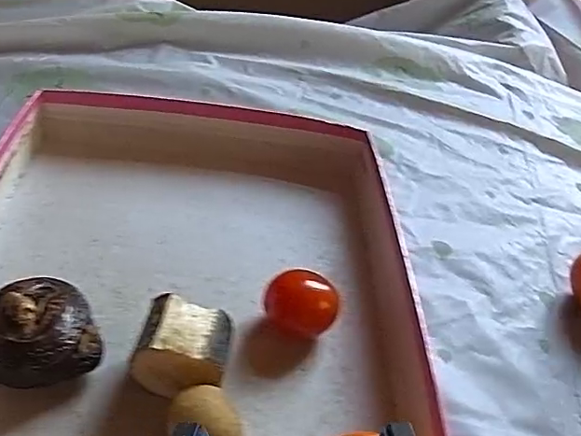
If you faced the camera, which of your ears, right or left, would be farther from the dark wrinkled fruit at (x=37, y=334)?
left
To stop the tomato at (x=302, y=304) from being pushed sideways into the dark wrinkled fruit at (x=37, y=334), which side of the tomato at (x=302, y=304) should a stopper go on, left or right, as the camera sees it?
left
